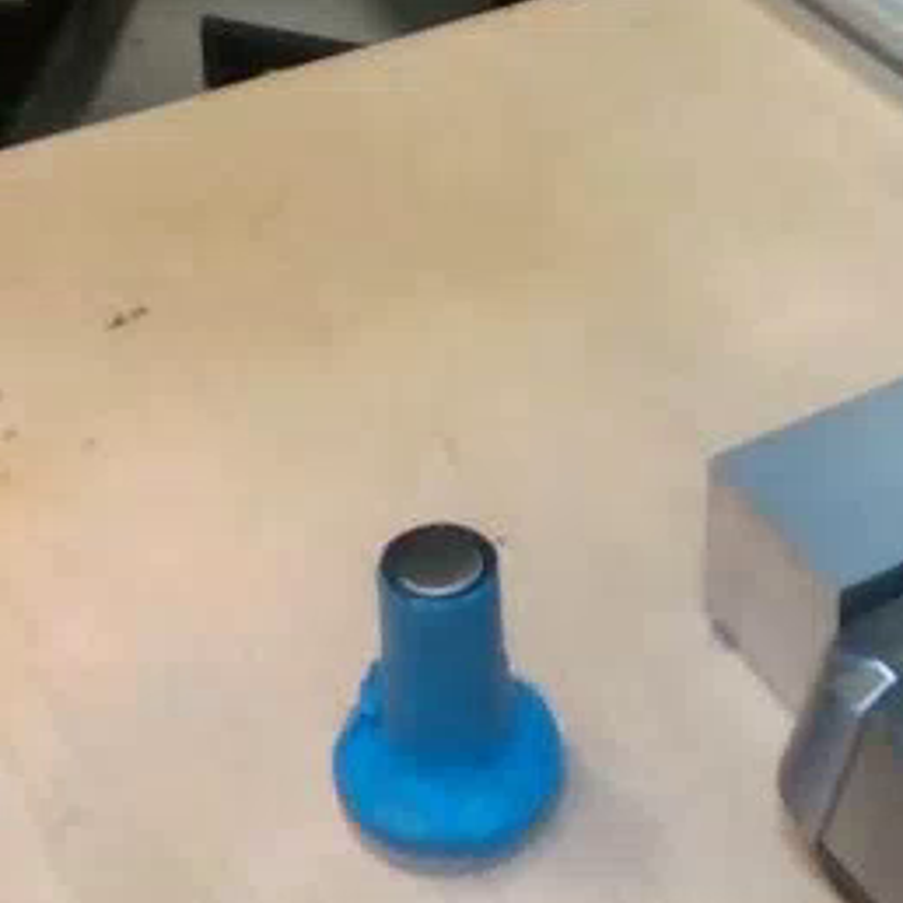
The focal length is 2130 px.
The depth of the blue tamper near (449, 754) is 454 mm.
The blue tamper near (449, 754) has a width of 44 mm.
